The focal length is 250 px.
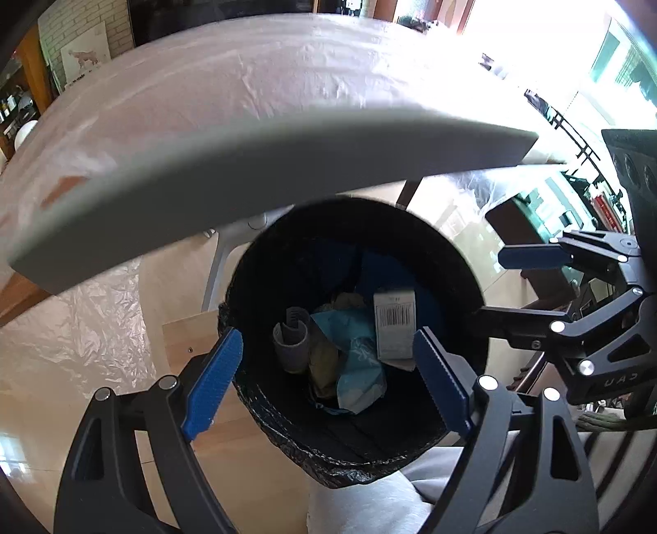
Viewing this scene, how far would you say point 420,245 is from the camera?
231 mm

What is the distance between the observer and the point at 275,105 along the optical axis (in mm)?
96

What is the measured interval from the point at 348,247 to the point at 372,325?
9.0 centimetres

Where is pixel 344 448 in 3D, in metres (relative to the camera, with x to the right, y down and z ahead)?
(0.014, 0.133, 0.151)

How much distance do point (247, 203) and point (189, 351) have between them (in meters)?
0.380

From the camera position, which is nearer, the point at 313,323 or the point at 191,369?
the point at 191,369

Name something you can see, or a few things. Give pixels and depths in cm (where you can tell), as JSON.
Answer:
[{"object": "round trash bin", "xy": [459, 263], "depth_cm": 21.5}, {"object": "clear plastic sheet", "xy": [229, 82]}, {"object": "black plastic liner", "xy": [341, 463], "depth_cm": 12.8}, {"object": "light wooden board", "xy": [194, 341], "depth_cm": 36.6}, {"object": "crumpled light blue wrapper", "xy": [358, 362], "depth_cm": 25.9}, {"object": "barcode", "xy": [395, 319], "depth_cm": 25.4}]

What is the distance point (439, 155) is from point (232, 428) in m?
0.443

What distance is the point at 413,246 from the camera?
23.6 cm

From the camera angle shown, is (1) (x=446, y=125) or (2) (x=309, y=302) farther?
(2) (x=309, y=302)

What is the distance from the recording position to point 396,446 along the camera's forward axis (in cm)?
15.2

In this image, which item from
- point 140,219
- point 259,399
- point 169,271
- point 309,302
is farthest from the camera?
point 169,271

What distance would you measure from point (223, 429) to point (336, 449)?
288 millimetres

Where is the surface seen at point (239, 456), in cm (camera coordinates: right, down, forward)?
(-14.5, 31.5, 31.8)

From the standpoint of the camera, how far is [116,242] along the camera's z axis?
2.41 inches

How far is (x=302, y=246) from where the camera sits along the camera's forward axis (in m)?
0.247

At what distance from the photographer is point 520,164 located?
13.1 centimetres

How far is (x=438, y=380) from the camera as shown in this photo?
3.18 inches
